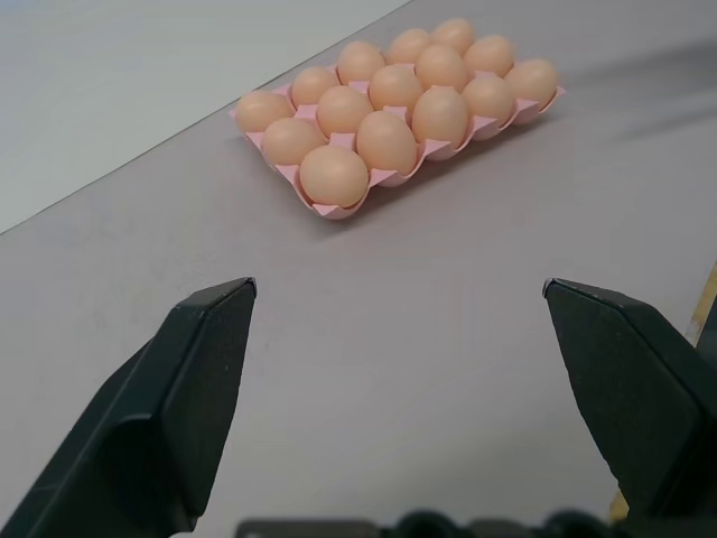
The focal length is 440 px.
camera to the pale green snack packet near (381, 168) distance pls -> Not visible
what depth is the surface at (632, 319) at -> About 74 mm
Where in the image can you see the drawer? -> Can't see any drawer
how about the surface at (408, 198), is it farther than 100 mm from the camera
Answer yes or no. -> Yes
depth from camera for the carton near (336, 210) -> About 283 mm
